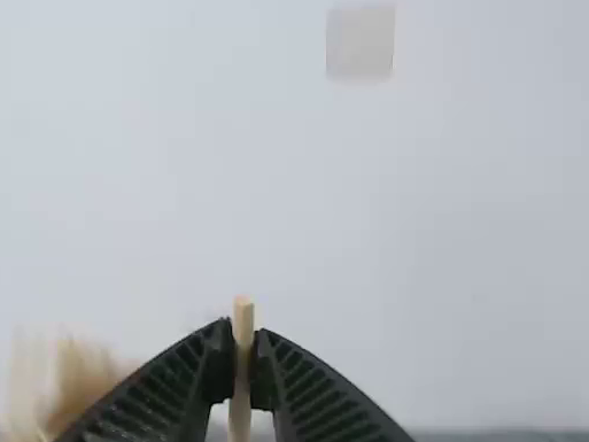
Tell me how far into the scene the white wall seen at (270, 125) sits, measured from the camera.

485 millimeters.

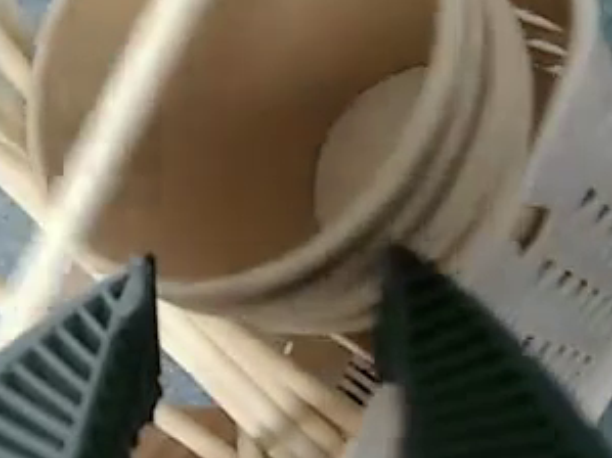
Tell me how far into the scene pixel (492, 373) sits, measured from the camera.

104 millimeters.

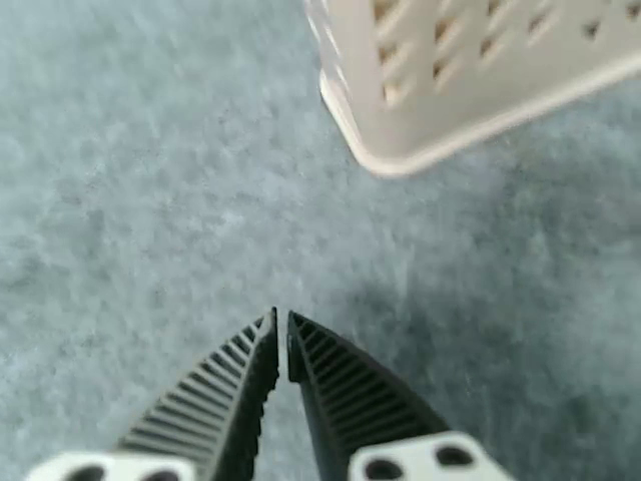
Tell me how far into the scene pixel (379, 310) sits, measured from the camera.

148 millimeters.

